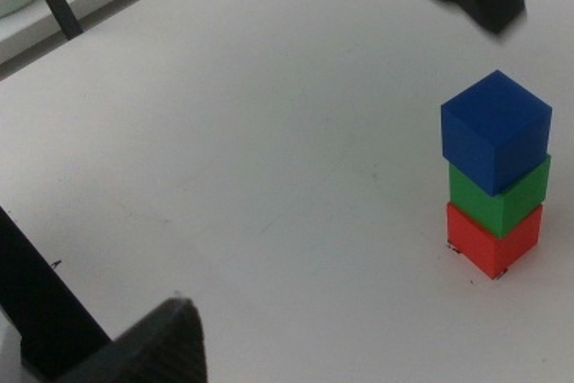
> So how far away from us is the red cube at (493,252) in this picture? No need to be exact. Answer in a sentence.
The red cube at (493,252) lies at roughly 20in from the camera.
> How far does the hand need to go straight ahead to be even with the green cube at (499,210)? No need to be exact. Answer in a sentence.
The green cube at (499,210) lies ahead of the gripper tips, along the gripper axis, by 13in.
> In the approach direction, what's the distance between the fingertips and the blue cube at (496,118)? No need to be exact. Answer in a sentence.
To be level with the blue cube at (496,118), the gripper must still advance 12in.
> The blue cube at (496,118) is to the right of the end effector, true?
yep
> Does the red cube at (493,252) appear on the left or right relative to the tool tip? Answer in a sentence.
The red cube at (493,252) lies to the gripper's right.
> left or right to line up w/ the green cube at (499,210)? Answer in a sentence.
In this image, the green cube at (499,210) sits on the gripper's right.
